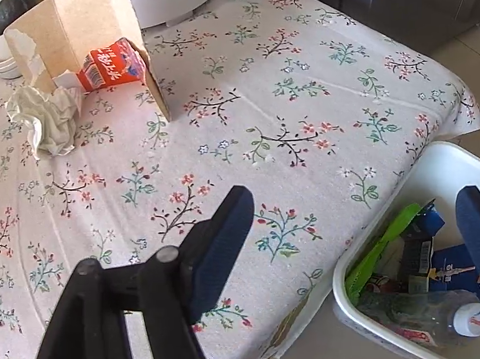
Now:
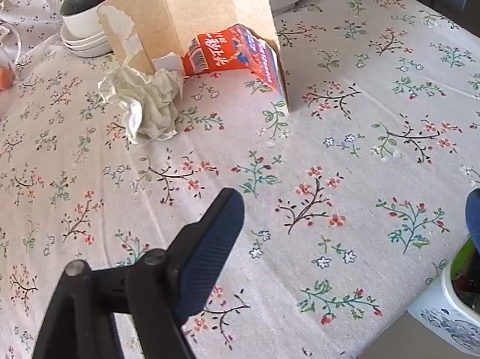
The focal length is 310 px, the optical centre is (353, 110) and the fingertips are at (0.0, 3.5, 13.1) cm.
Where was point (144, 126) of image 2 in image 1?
[45, 143]
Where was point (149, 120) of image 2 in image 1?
[49, 137]
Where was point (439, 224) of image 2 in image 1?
[310, 231]
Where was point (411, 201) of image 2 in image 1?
[280, 207]
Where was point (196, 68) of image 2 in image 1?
[94, 83]
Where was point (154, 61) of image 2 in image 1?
[54, 79]
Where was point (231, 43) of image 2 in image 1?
[120, 57]
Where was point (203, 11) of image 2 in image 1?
[92, 28]
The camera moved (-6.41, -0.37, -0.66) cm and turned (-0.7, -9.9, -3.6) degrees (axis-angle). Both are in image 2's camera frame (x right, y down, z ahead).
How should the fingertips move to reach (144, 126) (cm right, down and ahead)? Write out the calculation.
Same point in image 1: (45, 143)
Lens distortion: too large to triangulate
Depth ≈ 22.3 cm
Right of the camera ≈ -18.0 cm
Down from the camera ≈ 1.4 cm
From the fingertips = (right, down, depth) - fingertips = (-18.0, 1.4, 22.3) - (0.0, 3.5, 13.1) = (-18.0, -2.1, 9.2) cm
If I closed now, would that point be between the fingertips? no
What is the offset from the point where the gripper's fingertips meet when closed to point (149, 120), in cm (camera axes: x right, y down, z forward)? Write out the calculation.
Same point in image 1: (49, 137)
Lens distortion: too large to triangulate
Depth ≈ 22.6 cm
Right of the camera ≈ -17.6 cm
Down from the camera ≈ 0.9 cm
From the fingertips = (right, down, depth) - fingertips = (-17.6, 0.9, 22.6) - (0.0, 3.5, 13.1) = (-17.6, -2.6, 9.5) cm
If I closed now, would that point be between the fingertips? no
